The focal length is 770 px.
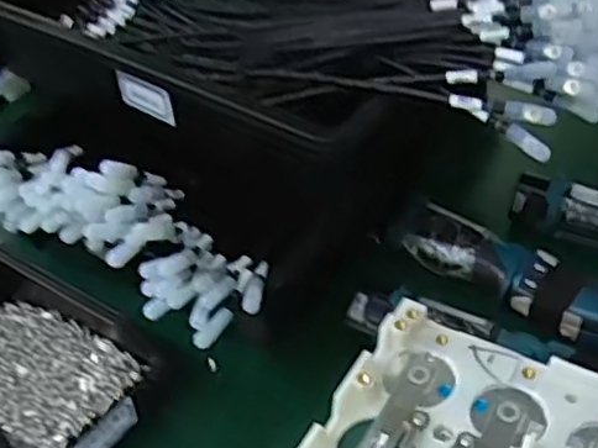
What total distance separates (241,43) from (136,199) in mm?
201

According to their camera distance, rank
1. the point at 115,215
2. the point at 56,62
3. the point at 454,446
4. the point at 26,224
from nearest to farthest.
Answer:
the point at 454,446
the point at 115,215
the point at 26,224
the point at 56,62

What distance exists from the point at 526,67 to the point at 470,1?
68 millimetres

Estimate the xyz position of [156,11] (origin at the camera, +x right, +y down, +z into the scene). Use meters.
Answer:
(-0.124, -0.187, 0.693)

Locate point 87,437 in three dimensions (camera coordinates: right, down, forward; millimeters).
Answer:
(-121, 123, 458)

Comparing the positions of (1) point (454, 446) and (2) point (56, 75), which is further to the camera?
(2) point (56, 75)

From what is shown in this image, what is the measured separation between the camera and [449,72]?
47.9 cm

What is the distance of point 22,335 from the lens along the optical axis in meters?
0.52

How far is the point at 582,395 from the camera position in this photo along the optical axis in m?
0.33

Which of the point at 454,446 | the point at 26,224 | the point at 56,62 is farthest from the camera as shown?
the point at 56,62

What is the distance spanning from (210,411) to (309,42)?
0.879ft

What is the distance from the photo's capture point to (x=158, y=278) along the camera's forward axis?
0.44 m

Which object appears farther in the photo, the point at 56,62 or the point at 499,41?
the point at 56,62

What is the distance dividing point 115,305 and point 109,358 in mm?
33

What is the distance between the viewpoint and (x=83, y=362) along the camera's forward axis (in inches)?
19.57

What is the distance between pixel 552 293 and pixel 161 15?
0.41 meters

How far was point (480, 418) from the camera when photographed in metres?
0.33

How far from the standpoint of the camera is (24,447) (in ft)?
1.51

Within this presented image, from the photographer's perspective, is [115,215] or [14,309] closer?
[115,215]

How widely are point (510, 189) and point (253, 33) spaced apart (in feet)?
0.79

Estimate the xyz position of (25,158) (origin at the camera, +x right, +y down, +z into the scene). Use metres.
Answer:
(-0.189, -0.046, 0.556)

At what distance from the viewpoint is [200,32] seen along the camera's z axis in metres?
0.65

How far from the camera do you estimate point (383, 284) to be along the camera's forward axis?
0.59 metres
